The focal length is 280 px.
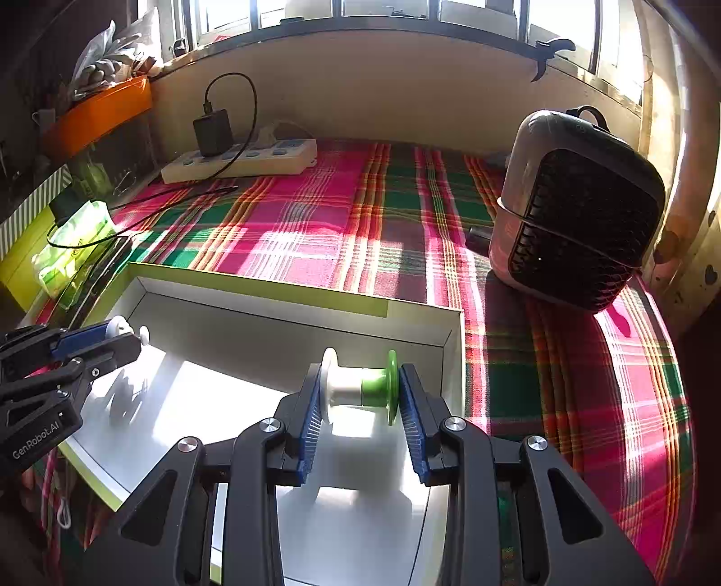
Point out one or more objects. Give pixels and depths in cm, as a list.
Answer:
- fan (581, 211): 11.7 cm
- white-and-green spool (360, 386): 10.4 cm

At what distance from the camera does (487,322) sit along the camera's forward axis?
0.560 ft

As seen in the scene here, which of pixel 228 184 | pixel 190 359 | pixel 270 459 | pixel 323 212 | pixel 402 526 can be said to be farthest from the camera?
pixel 228 184

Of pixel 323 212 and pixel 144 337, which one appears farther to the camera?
pixel 323 212

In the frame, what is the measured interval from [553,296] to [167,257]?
330 mm

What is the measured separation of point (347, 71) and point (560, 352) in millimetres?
442

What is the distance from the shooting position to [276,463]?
65 millimetres

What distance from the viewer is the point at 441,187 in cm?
29.2

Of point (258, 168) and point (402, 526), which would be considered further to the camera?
point (258, 168)

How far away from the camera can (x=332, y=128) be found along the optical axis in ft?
1.271

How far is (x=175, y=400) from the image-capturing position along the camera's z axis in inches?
5.23

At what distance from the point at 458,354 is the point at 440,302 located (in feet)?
0.218

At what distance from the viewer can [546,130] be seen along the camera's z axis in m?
0.105

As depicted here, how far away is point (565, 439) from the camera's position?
0.377 ft

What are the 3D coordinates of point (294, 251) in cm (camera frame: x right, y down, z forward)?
(-5.1, -4.1, 21.5)

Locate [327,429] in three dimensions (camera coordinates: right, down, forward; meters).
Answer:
(-0.015, 0.064, 0.128)

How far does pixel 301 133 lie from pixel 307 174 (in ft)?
0.422

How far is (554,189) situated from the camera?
0.392ft
